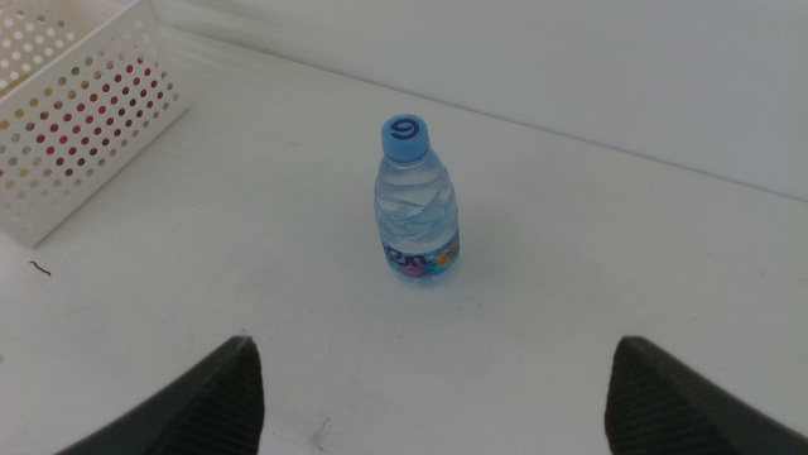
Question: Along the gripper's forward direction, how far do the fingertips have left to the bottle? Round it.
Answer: 12 in

